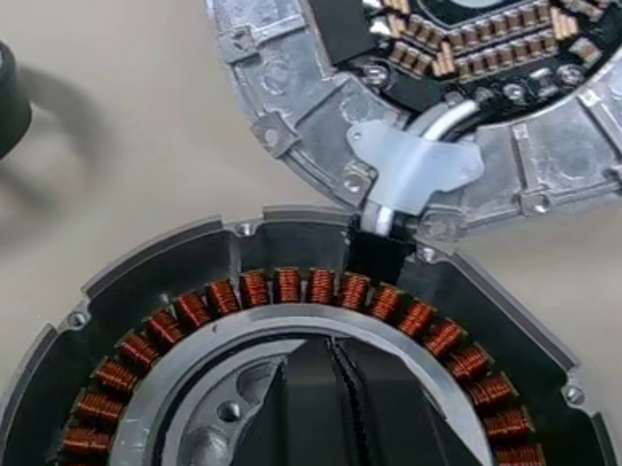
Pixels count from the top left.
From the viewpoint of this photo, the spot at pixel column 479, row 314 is 11.2 cm away.
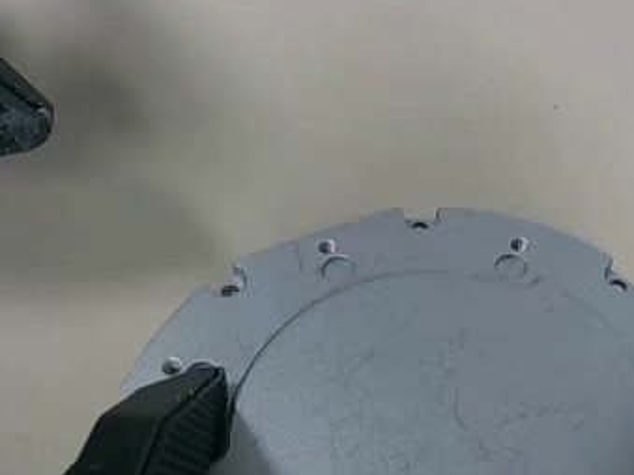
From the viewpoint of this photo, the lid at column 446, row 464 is 8.6 cm away.
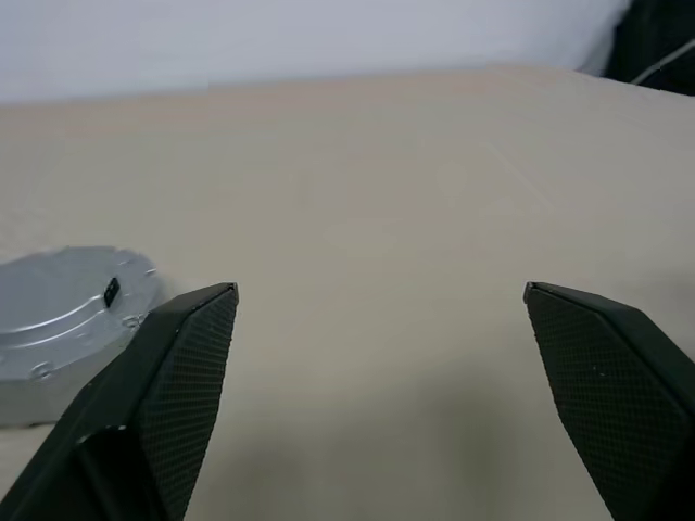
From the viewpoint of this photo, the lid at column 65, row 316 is 16.4 cm away.
